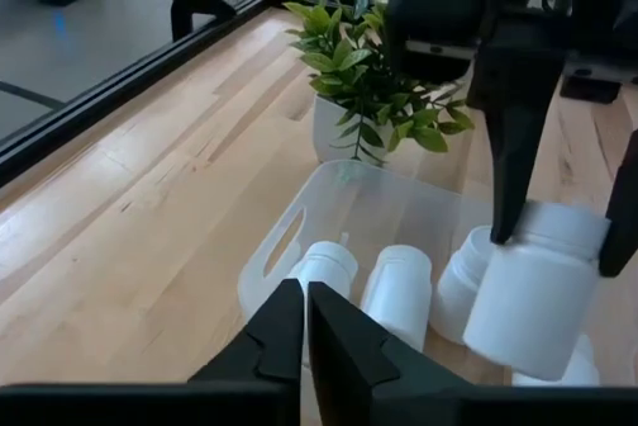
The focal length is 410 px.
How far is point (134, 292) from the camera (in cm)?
28.5
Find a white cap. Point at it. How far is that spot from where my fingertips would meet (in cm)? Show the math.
Where the fingertips would meet: at (309, 303), depth ≈ 11.0 cm
White cap: at (574, 227), depth ≈ 16.1 cm
Ahead = object depth - fingertip depth = 16.1 - 11.0 = 5.1 cm
Right of the fingertips ≈ 11.0 cm
Down from the fingertips ≈ -2.1 cm
Total distance = √(ahead² + right² + down²) = √(5.1² + 11.0² + (-2.1)²) = 12.3 cm
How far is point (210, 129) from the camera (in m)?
0.429
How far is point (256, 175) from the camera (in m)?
0.380
